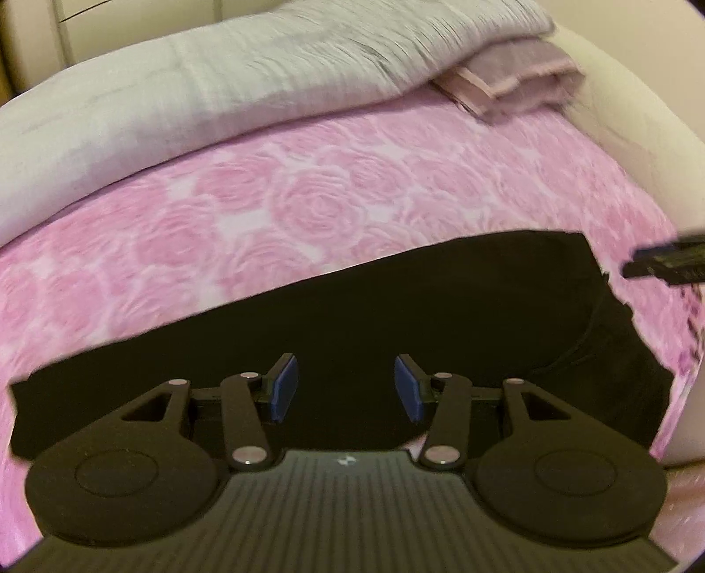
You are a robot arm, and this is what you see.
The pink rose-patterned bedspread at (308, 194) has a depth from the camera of 18.1in.
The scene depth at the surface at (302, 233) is 16.7in.
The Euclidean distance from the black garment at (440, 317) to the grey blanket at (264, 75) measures 18.6in.
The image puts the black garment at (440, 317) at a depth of 14.7in.
